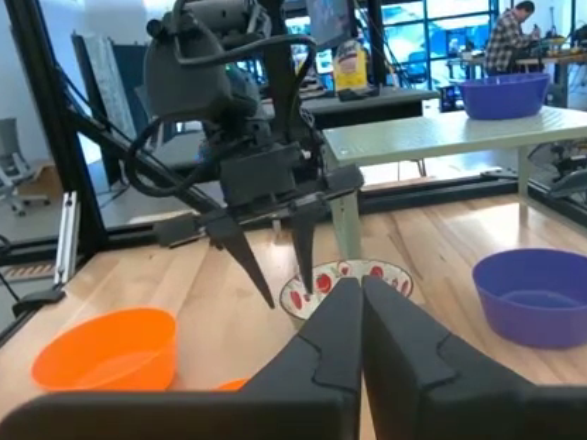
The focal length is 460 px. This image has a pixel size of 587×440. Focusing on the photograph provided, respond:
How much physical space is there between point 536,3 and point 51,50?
456.8 centimetres

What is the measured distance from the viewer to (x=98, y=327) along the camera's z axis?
45.2 cm

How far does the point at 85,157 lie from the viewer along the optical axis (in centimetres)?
74.0

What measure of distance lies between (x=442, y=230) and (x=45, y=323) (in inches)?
20.59

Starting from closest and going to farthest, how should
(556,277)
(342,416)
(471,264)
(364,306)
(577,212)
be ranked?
1. (342,416)
2. (364,306)
3. (556,277)
4. (471,264)
5. (577,212)

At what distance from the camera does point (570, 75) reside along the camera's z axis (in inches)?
153.42

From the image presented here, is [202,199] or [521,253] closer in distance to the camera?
[521,253]

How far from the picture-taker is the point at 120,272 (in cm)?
67.8

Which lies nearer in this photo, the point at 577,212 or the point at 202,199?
the point at 577,212

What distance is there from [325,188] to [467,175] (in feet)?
1.643

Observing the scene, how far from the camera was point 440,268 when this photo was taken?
535 mm

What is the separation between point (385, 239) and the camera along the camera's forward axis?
2.106 ft

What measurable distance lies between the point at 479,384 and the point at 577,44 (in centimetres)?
451.4

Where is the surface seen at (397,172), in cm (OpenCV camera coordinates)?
(20.2, -9.1, 88.2)

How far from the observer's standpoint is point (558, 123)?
49.5 centimetres

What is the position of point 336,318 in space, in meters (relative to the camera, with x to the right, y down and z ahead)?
(0.008, 0.017, 0.081)

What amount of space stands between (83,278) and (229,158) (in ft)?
1.366

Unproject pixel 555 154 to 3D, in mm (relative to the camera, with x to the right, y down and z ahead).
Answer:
(420, -105, 712)

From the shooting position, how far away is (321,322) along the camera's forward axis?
80mm

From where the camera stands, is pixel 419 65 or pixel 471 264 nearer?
pixel 471 264

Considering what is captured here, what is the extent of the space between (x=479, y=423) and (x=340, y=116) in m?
1.080

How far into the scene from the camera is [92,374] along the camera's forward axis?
0.436 m

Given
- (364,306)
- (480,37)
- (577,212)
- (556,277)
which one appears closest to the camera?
(364,306)
